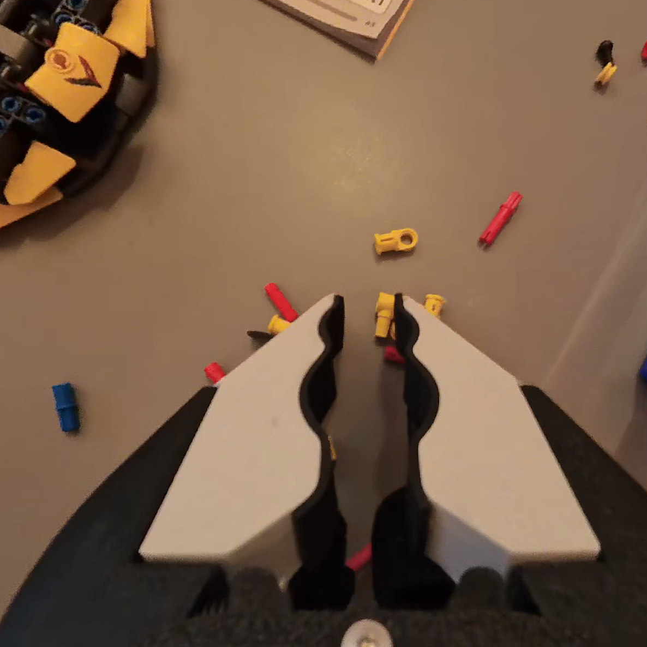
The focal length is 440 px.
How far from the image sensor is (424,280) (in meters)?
0.16

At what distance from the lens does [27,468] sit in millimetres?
155

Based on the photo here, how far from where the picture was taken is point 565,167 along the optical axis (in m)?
0.17

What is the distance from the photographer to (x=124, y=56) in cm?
17.3

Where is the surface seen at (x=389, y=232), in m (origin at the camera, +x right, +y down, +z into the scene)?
(0.027, -0.034, 0.166)

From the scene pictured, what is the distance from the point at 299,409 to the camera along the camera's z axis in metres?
0.09

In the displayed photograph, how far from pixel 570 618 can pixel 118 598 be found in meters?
0.06

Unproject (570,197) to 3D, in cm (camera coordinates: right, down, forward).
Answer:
(10.0, -5.0, 16.7)

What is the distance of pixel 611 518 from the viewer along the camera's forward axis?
0.06 meters

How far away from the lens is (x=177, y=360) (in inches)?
6.30

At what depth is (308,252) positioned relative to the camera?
16.6 centimetres

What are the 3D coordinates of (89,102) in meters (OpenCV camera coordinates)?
(-0.069, -0.066, 0.148)

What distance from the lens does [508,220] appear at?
164mm
